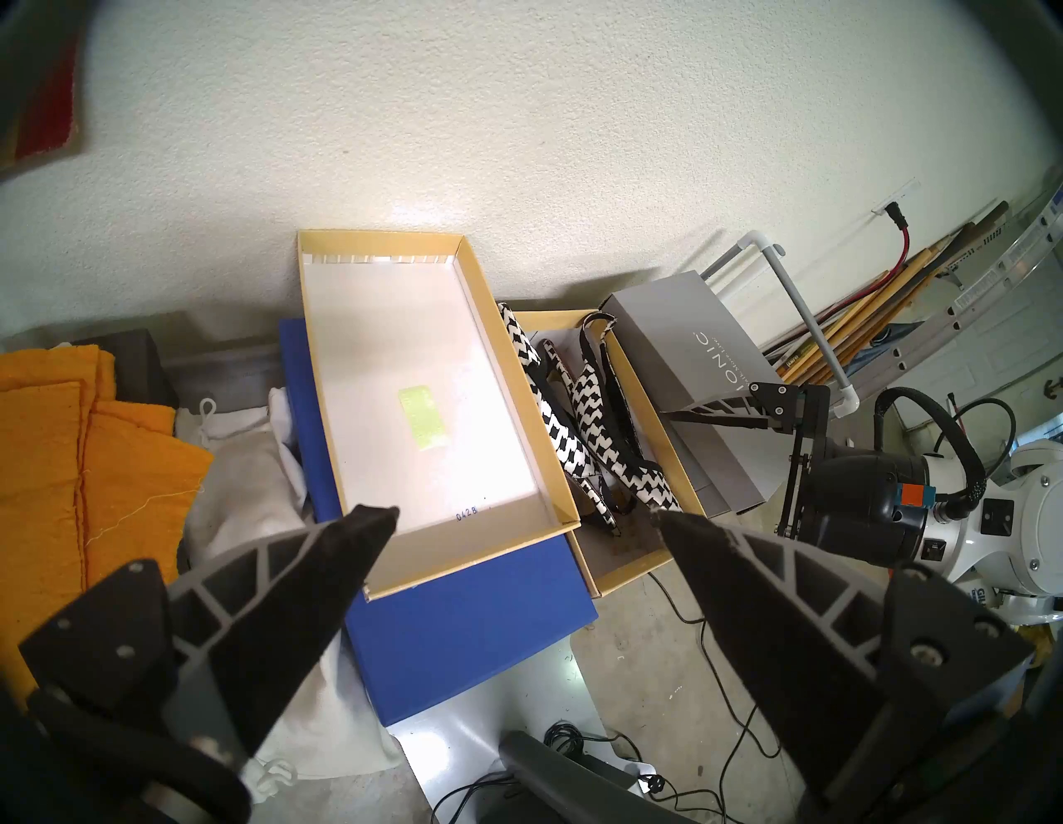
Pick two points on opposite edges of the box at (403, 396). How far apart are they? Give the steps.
Physical size ≈ 15.6 cm
Edges: (323, 419), (519, 363)
Apparent size = √((519 - 323)² + (419 - 363)²) = 204 px
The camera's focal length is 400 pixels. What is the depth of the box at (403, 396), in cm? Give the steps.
Distance = focal length · physical size / apparent size = 400 · 15.6 / 204 = 30.6 cm
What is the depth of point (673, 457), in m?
0.404
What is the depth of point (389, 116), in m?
0.244
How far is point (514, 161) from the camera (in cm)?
32.2
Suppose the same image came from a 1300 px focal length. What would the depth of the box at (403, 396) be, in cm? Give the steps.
Distance = focal length · physical size / apparent size = 1300 · 15.6 / 204 = 99.4 cm
